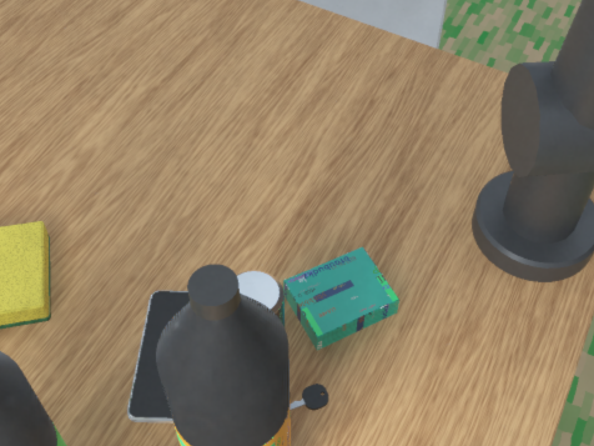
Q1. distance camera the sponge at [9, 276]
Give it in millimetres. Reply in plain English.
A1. Relative to the camera, the sponge at [9, 276] sits at a depth of 812 mm.

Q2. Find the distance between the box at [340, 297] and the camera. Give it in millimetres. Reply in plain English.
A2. Measured from the camera, the box at [340, 297] is 795 mm away.

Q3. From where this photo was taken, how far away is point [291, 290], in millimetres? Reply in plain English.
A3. The camera sees point [291, 290] at a depth of 801 mm.

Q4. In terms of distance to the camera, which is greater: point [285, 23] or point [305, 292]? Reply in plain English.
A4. Of point [285, 23] and point [305, 292], the more remote from the camera is point [285, 23].

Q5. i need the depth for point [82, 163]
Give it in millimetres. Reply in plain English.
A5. Along the camera's viewing axis, point [82, 163] is 946 mm out.

